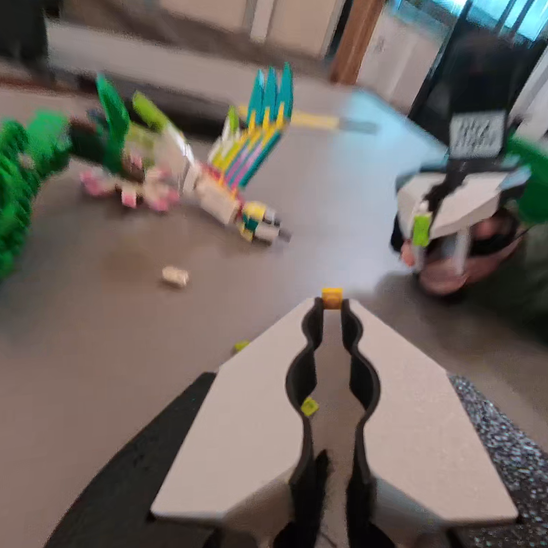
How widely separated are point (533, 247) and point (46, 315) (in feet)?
1.119

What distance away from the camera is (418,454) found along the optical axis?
65 millimetres

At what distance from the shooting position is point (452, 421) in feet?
0.236

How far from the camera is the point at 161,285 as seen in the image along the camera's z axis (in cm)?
23.7

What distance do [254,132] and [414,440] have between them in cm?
25.7

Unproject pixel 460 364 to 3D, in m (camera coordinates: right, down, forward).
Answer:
(0.142, 0.069, 0.258)

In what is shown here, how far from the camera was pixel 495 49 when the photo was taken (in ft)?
0.875

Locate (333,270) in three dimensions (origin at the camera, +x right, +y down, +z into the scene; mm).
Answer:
(50, 0, 305)

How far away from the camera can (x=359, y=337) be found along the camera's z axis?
4.18 inches

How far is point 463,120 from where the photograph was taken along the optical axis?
0.300 m

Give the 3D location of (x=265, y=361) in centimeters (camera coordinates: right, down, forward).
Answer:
(-0.2, 2.4, 9.8)

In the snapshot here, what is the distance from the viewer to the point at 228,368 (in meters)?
0.097

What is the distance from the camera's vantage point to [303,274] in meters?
0.289

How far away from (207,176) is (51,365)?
6.72 inches

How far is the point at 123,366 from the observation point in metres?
0.186
